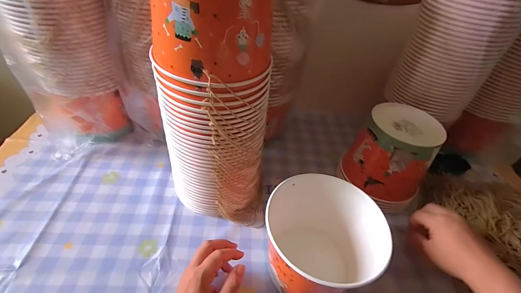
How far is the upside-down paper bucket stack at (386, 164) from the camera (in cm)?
51.6
